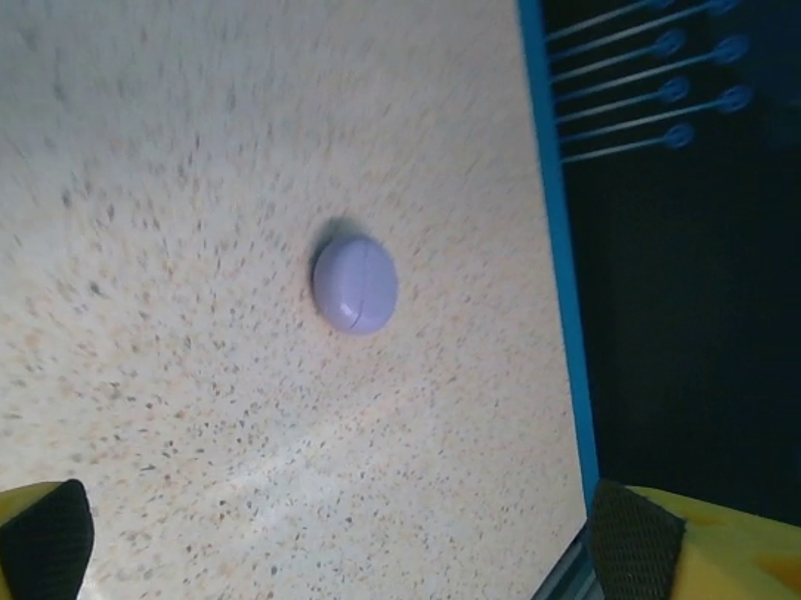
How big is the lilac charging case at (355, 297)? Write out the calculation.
Real span ≈ 4.6 cm
Opposite edges: (355, 237), (355, 333)
Span in the image = 333 - 237 = 96 px
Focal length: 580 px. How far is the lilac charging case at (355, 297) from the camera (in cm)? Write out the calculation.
Distance = focal length · real span / span in the image = 580 · 4.6 / 96 = 27.8 cm
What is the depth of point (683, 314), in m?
0.49
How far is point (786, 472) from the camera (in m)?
0.46
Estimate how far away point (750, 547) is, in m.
0.07
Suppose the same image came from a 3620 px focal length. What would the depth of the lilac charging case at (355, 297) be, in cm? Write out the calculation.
Distance = focal length · real span / span in the image = 3620 · 4.6 / 96 = 173.5 cm
